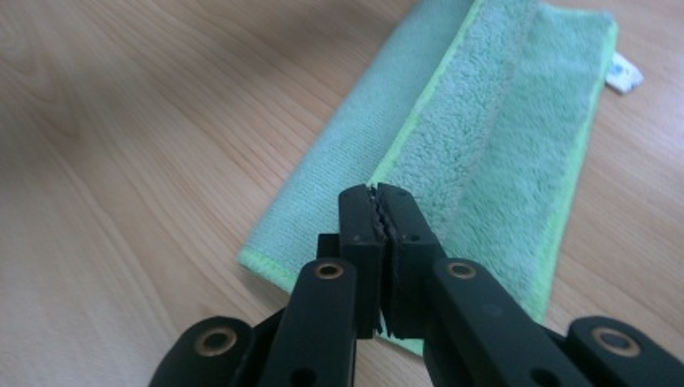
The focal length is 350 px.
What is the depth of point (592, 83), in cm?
20.0
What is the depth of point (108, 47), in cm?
24.7
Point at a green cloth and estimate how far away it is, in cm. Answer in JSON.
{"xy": [458, 124], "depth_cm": 17.1}
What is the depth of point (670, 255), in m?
0.156
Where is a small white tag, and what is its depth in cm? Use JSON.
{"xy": [623, 78], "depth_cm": 20.8}
